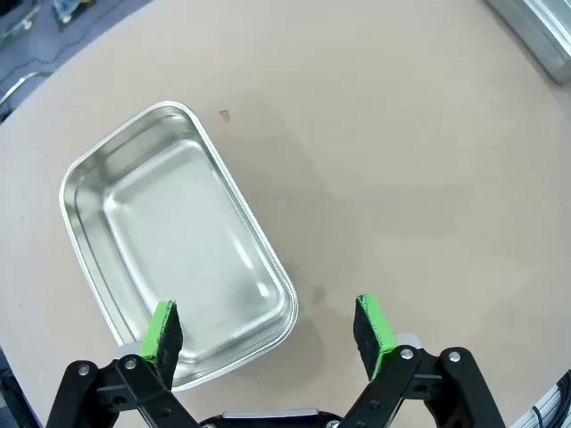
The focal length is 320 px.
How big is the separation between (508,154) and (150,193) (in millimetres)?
327

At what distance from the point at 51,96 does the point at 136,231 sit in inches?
8.16

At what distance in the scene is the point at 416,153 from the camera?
0.25m

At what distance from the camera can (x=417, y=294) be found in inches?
9.36

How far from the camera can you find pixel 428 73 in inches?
10.09

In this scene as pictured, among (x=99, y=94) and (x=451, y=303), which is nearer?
(x=451, y=303)

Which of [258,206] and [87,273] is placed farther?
[258,206]

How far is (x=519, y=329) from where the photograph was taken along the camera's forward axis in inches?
8.90

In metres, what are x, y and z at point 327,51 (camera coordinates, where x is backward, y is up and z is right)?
(-0.265, 0.154, 0.044)

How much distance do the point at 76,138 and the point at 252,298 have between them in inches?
9.30

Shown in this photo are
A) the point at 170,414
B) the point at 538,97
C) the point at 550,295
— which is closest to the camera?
the point at 170,414

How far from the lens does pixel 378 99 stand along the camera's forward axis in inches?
10.10

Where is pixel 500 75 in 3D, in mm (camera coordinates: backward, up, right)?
(-251, 148, 225)

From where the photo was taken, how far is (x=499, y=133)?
246 mm

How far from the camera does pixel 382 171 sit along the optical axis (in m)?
0.25

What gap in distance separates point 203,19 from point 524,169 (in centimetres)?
34.7

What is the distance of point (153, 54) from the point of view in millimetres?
279

